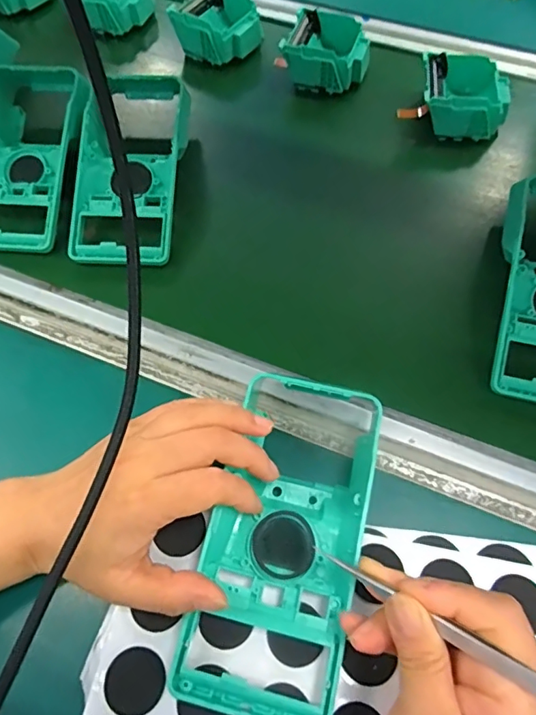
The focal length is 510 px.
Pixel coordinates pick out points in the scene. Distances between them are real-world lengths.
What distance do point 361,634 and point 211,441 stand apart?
0.114 m

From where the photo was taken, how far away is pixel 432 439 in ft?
1.127

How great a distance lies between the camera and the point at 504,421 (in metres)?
0.365

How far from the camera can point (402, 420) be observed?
35.2 cm

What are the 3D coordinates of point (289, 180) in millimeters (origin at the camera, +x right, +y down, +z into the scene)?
(20, -164, 474)

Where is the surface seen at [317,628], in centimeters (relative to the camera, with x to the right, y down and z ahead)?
(2.5, 13.5, 25.5)

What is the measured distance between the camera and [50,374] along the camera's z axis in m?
0.372

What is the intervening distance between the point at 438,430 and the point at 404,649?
0.542 feet

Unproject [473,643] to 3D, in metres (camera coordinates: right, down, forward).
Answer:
(0.081, 0.112, 0.202)

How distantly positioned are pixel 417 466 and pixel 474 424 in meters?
0.068

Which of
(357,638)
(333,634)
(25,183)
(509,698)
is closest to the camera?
(509,698)

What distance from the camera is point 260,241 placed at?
0.445 metres

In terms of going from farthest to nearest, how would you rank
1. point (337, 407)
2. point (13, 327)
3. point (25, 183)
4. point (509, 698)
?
point (25, 183)
point (13, 327)
point (337, 407)
point (509, 698)

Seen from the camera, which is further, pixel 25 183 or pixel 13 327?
pixel 25 183

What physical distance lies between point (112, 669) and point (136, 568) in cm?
5.3

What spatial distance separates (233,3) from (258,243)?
305 millimetres

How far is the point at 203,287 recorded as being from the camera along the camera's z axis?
1.391 ft

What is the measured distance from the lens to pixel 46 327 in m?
0.386

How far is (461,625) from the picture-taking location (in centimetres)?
20.6

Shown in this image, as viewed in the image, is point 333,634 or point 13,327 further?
point 13,327

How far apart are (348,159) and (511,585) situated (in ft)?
1.246

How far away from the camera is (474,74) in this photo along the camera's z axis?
0.488 meters

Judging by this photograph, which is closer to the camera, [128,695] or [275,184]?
[128,695]
